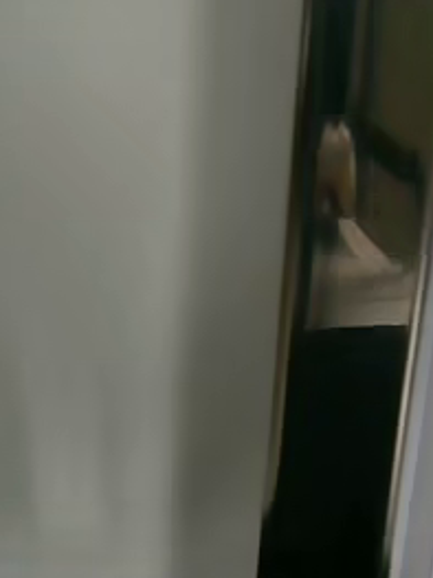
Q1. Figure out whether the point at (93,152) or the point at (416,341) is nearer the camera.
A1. the point at (416,341)

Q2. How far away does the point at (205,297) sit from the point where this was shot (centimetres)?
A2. about 10.5 cm

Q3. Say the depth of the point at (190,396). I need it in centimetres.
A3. about 11.1 cm

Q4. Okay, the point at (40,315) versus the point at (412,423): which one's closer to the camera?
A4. the point at (412,423)

